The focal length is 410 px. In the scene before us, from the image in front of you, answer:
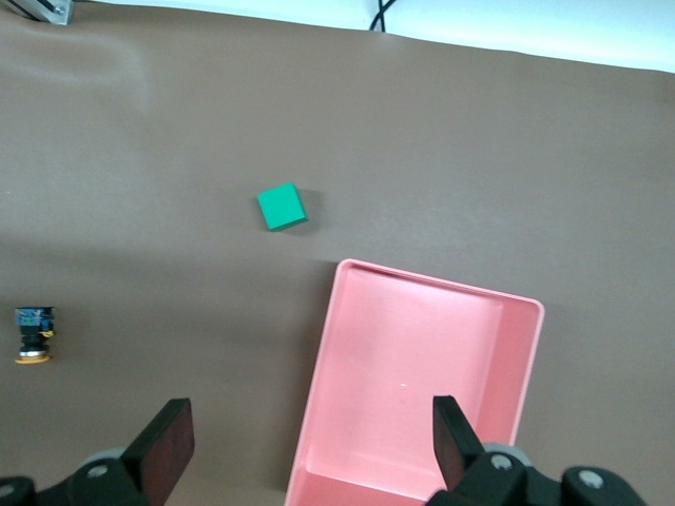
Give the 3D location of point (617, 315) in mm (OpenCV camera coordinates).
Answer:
(380, 84, 553)

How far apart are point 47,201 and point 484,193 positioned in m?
0.63

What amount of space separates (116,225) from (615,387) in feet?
2.41

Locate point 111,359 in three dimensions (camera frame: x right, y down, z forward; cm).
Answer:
(-33.1, 15.3, 58.6)

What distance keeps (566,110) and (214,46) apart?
1.645 feet

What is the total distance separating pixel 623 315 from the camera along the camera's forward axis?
1.814 ft

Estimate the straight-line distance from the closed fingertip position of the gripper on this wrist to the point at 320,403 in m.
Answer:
0.43

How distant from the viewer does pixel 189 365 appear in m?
0.58

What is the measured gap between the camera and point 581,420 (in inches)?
21.89

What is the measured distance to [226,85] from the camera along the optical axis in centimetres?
57.8

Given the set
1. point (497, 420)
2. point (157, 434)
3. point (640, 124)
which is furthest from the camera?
point (640, 124)

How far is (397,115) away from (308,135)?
127 millimetres

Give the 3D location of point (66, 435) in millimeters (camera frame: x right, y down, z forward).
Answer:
(-398, 265, 590)

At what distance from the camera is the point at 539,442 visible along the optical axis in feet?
1.83

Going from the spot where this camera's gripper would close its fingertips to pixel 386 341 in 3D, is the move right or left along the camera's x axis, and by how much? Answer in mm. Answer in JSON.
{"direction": "right", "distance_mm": 76}

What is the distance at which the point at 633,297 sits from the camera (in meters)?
0.55

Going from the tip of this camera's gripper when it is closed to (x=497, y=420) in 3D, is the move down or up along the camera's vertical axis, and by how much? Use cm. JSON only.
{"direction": "down", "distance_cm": 14.7}

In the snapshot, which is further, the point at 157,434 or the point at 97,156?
the point at 97,156

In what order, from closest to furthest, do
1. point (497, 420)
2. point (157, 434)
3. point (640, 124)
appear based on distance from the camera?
point (157, 434) < point (497, 420) < point (640, 124)

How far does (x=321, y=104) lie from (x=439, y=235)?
0.808ft

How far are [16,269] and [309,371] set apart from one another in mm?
455

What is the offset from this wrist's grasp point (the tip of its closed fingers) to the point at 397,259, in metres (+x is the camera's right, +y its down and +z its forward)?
(0.090, -0.053, 0.403)

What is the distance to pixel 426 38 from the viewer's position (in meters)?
0.57

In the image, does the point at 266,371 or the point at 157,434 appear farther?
the point at 266,371

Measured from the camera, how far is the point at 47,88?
1.936 feet

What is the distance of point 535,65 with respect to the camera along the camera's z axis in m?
0.56
